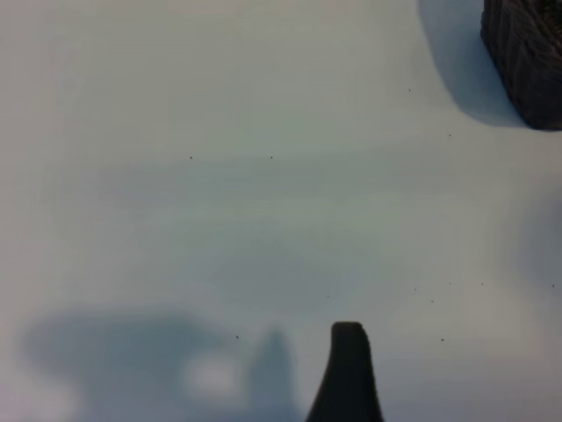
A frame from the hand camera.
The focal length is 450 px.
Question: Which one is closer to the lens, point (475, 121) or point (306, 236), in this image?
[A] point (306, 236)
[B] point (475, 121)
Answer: A

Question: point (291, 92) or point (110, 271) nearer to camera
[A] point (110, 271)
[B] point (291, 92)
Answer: A

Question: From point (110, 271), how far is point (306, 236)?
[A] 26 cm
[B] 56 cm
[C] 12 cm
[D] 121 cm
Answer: C

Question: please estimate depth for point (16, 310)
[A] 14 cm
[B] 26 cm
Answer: B

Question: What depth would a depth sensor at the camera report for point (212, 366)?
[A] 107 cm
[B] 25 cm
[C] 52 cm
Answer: B

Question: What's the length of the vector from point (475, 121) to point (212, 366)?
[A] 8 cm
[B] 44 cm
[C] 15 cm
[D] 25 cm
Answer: D

